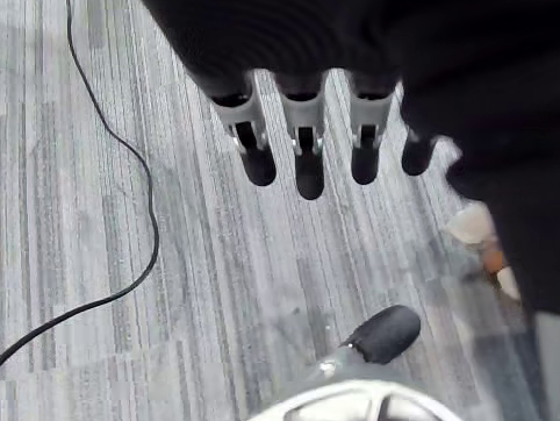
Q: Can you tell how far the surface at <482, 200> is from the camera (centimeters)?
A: ~9 centimeters
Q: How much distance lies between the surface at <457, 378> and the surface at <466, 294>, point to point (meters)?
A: ~0.13 meters
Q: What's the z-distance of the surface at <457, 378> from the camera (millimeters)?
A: ~494 millimeters
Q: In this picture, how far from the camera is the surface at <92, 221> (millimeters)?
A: ~684 millimeters
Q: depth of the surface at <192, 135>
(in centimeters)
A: ~71 centimeters
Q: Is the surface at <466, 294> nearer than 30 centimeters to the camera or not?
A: no
